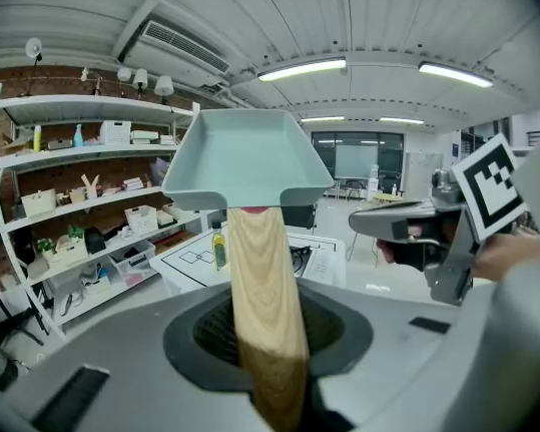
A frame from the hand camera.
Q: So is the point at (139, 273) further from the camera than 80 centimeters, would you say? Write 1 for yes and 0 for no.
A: 1
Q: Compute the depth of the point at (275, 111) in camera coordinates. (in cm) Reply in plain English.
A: The distance between the lens and the point at (275, 111) is 18.1 centimeters.
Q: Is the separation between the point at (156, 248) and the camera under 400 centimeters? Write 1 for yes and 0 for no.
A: 1
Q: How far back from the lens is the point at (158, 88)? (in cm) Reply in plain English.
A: Measured from the camera, the point at (158, 88) is 105.4 centimeters away.
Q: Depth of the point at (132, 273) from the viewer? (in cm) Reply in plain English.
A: The distance between the lens and the point at (132, 273) is 112.3 centimeters.
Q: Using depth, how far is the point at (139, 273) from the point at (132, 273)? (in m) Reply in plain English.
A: The point at (132, 273) lies at a distance from the point at (139, 273) of about 0.075 meters.
